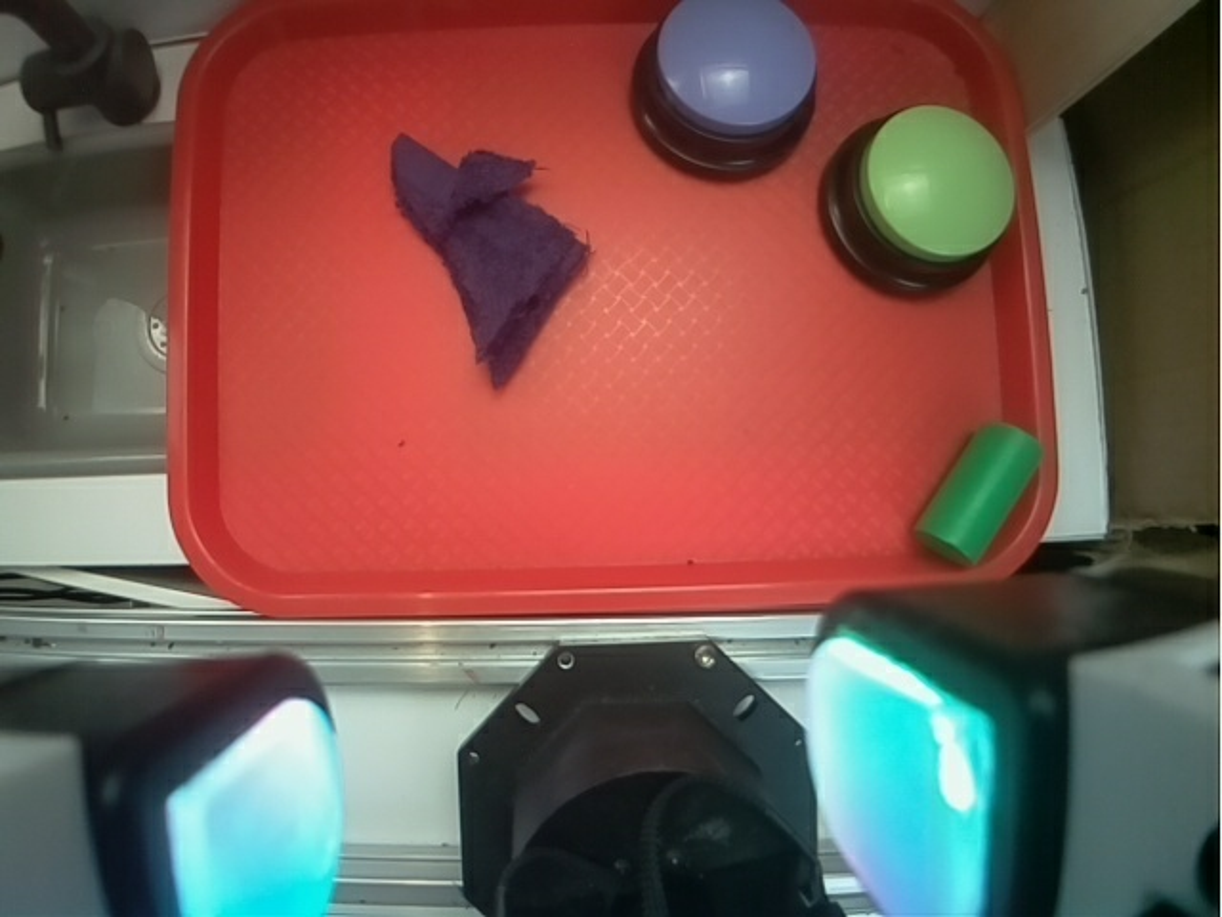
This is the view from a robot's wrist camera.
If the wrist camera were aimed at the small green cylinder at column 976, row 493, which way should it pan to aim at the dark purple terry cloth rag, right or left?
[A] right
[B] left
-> [B]
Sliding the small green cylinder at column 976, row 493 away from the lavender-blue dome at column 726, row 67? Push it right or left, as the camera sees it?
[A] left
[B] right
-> [B]
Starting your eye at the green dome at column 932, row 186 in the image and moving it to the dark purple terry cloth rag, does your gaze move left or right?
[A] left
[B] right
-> [A]
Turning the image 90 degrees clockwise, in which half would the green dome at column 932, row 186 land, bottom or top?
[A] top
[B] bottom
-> [B]
